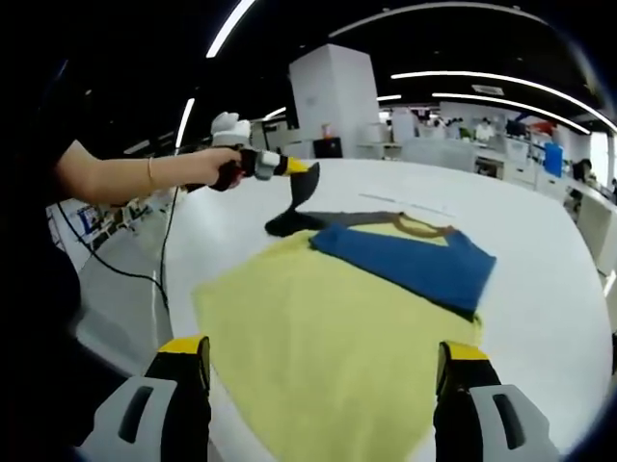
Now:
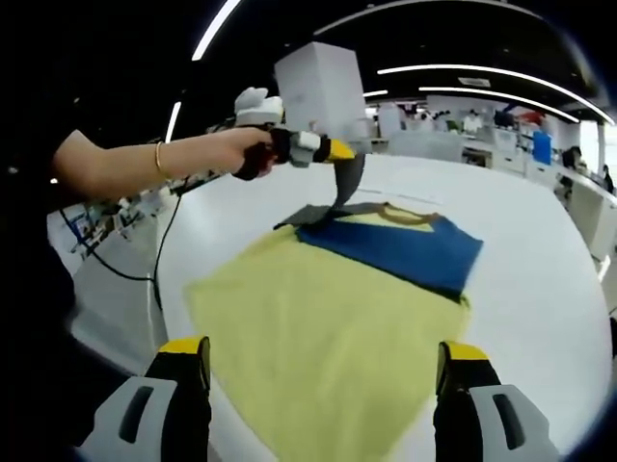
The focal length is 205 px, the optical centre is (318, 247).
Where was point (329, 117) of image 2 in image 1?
[342, 121]
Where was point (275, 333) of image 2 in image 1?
[286, 344]
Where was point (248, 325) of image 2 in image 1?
[258, 334]
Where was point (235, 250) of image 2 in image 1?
[246, 254]
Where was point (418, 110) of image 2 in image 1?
[431, 116]
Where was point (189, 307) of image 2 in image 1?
[196, 310]
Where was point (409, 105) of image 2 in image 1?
[422, 111]
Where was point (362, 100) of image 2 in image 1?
[375, 104]
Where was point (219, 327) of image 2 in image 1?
[226, 333]
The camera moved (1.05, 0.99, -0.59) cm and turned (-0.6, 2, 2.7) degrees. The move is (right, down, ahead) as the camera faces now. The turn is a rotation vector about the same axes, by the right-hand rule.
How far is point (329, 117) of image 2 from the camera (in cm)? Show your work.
In image 1: (342, 121)
Lens distortion: too large to triangulate
Depth by eye ≈ 256.4 cm
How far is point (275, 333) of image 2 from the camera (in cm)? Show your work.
In image 1: (286, 344)
Lens distortion: too large to triangulate
Depth by eye ≈ 20.9 cm
